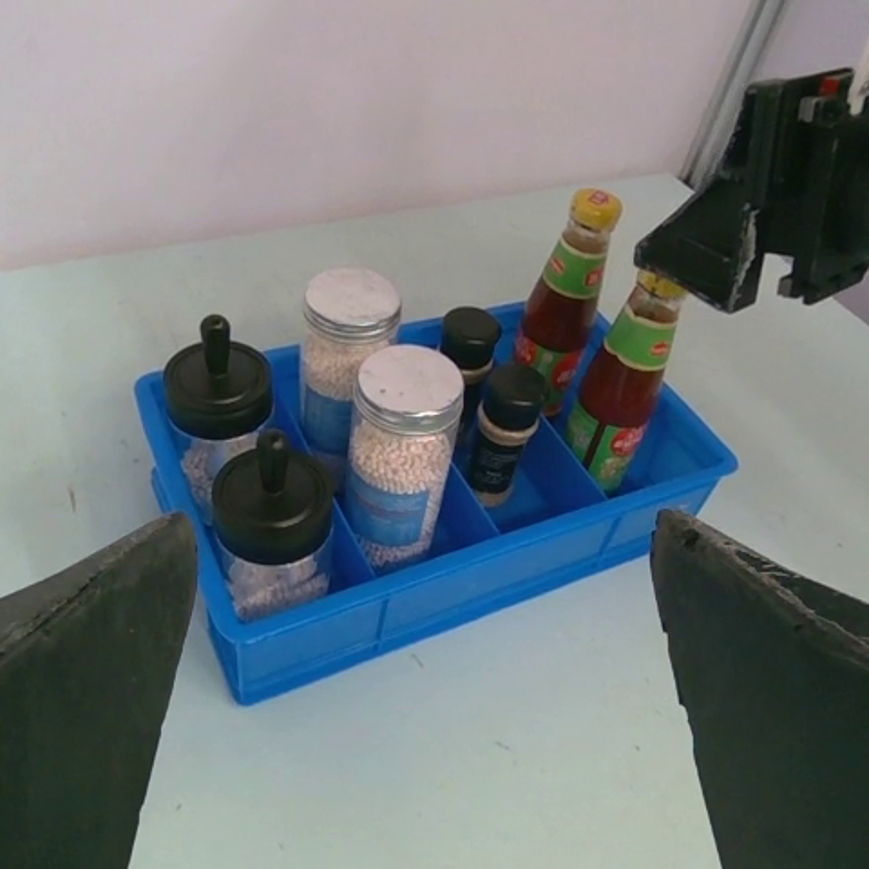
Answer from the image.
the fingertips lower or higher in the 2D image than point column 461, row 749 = higher
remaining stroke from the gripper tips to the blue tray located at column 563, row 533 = 16.7 centimeters
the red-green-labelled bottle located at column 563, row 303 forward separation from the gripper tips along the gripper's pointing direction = 33.0 centimeters
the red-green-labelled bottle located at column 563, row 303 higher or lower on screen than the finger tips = higher
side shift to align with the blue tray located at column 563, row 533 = 8.0 centimeters right
